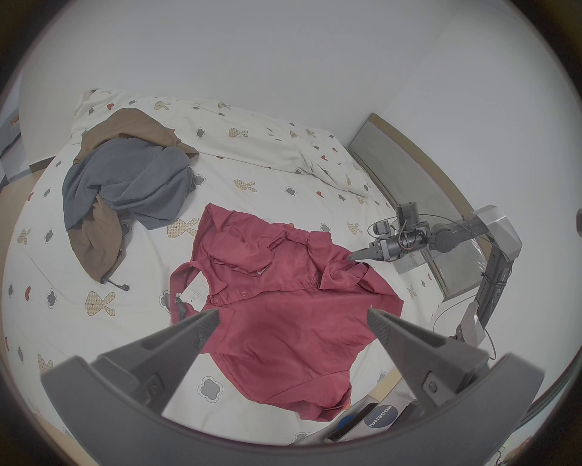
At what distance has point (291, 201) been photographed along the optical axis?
1.853ft

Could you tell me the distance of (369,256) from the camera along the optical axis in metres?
0.359

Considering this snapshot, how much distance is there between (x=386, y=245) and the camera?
0.338 m

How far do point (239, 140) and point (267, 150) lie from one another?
0.395 feet

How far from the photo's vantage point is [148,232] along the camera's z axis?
290 millimetres

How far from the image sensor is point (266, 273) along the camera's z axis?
363 mm

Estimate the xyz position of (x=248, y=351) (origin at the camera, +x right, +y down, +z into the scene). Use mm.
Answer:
(-80, 220, 248)

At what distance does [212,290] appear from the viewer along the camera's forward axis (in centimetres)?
27.0

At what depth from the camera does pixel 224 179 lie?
487mm

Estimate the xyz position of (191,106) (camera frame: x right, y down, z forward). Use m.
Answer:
(-0.468, -0.601, 0.536)

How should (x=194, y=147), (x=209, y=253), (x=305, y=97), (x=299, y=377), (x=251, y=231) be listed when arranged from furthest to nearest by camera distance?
(x=305, y=97), (x=194, y=147), (x=251, y=231), (x=209, y=253), (x=299, y=377)

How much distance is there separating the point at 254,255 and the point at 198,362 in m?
0.237

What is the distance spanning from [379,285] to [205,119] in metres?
0.928

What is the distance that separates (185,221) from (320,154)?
772mm

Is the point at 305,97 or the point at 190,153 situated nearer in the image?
the point at 190,153

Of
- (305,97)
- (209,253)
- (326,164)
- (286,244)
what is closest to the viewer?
(209,253)

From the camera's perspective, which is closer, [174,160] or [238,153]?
[174,160]

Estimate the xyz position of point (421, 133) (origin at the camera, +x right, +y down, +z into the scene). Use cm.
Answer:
(99.0, -76.1, 84.0)

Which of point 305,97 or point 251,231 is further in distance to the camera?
point 305,97

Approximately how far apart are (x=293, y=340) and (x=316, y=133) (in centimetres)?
122.0

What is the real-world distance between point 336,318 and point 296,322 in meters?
0.115

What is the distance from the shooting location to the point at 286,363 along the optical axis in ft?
0.793

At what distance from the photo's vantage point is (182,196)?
33.6 centimetres
